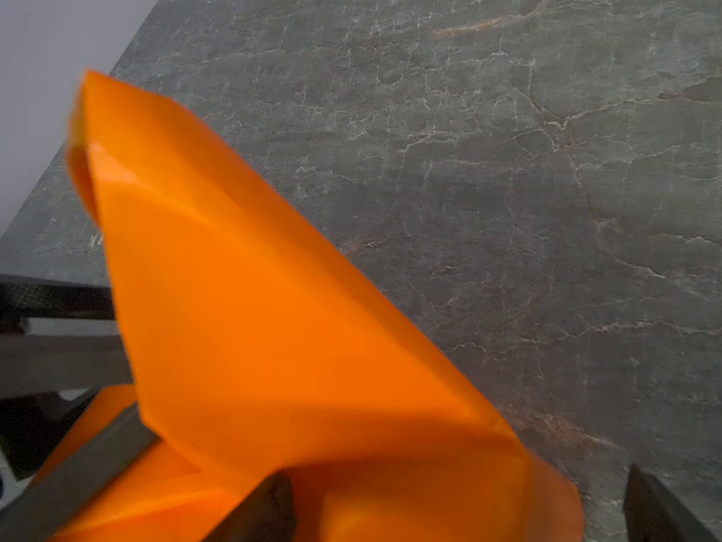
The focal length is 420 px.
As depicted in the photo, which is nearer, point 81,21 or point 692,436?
point 692,436

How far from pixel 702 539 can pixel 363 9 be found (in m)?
0.398

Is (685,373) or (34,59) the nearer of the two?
(685,373)

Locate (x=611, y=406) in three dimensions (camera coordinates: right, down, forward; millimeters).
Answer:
(116, 59, 177)

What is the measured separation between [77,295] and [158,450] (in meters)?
0.072

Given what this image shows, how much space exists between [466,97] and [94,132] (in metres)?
0.243

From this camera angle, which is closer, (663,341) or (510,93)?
(663,341)

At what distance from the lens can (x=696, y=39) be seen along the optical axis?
0.670 feet

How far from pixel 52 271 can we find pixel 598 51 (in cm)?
49.1

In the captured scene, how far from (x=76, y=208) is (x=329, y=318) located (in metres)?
0.480

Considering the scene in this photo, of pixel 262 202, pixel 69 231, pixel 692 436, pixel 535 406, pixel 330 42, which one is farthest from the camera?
pixel 69 231

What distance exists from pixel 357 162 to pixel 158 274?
23.7 cm

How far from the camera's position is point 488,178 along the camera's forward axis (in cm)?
24.9

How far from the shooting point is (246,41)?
0.438 metres

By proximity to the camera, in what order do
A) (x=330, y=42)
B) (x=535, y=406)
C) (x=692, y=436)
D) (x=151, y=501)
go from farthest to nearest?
(x=330, y=42)
(x=535, y=406)
(x=692, y=436)
(x=151, y=501)

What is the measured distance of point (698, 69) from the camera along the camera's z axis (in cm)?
19.9

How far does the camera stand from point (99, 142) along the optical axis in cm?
8.4

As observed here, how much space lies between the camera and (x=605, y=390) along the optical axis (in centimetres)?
18.0

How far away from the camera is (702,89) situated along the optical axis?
0.195 meters

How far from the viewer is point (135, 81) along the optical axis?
20.38 inches

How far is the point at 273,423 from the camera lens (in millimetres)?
94

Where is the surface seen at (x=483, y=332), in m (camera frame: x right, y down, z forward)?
(0.067, 0.031, 0.221)

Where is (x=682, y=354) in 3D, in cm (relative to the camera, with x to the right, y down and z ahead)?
(14.6, 3.6, 16.7)
